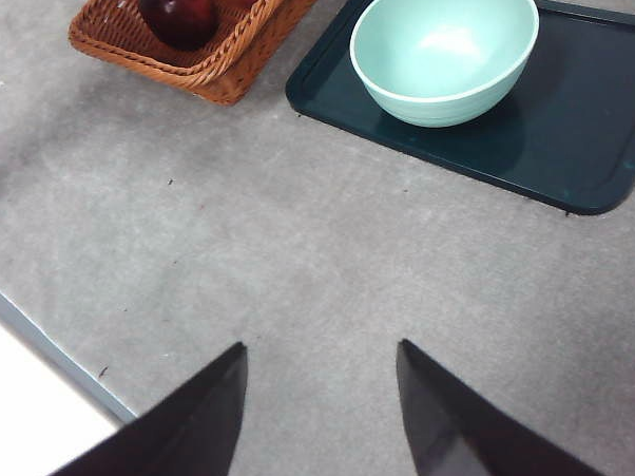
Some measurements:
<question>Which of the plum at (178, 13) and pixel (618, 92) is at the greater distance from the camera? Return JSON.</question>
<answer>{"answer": "plum at (178, 13)"}</answer>
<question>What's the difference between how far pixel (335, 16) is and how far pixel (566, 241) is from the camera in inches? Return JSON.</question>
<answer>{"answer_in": 5.7}</answer>
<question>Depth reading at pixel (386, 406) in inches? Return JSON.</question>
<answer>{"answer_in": 10.9}</answer>
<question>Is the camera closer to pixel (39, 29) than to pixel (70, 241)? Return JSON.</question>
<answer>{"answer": false}</answer>
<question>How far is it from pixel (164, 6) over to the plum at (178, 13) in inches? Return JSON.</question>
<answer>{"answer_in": 0.5}</answer>
